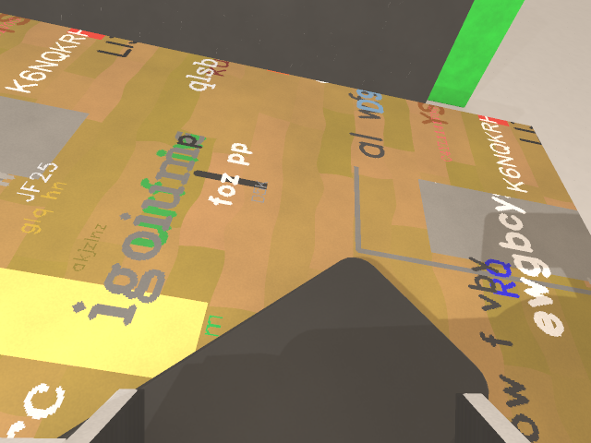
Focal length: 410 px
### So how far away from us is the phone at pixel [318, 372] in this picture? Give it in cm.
14.4 centimetres

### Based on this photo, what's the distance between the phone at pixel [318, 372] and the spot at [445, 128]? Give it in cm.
20.9 centimetres

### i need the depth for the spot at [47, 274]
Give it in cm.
15.9 centimetres

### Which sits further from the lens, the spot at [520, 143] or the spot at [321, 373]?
the spot at [520, 143]

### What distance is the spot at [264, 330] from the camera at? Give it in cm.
15.1 centimetres

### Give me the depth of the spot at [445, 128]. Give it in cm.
28.5 centimetres

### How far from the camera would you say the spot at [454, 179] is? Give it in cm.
24.8 centimetres

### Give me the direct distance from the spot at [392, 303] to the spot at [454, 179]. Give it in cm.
11.4 centimetres

